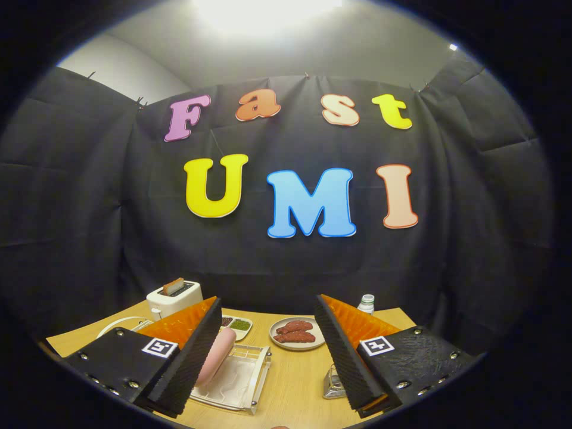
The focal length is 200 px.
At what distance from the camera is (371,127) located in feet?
2.441

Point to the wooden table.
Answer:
(295,387)

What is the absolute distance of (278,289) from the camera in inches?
28.71

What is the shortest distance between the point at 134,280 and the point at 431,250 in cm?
146.8

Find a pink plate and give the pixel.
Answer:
(219, 356)

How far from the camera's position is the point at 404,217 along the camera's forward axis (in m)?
0.700

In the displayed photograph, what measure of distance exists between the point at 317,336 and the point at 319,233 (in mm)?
427

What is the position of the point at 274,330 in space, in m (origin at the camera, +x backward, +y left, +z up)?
(-0.526, 0.030, -0.428)

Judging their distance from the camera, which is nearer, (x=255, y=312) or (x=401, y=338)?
(x=401, y=338)

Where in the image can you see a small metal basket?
(332, 382)

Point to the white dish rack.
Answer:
(239, 381)

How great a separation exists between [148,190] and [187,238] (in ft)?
1.180

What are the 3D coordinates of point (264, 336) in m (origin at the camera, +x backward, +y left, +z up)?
(-0.498, 0.059, -0.441)

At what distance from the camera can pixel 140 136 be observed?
80.3cm

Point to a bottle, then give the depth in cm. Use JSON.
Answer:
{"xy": [367, 303], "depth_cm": 45.0}

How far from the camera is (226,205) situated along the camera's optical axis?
2.504 feet

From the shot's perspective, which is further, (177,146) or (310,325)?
(177,146)

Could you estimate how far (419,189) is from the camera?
699mm

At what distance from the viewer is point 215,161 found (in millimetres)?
782

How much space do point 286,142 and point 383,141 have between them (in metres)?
0.430

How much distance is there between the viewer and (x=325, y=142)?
755 millimetres

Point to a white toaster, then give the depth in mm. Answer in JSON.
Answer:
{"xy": [174, 296], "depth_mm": 478}

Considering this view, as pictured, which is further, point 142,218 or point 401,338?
point 142,218
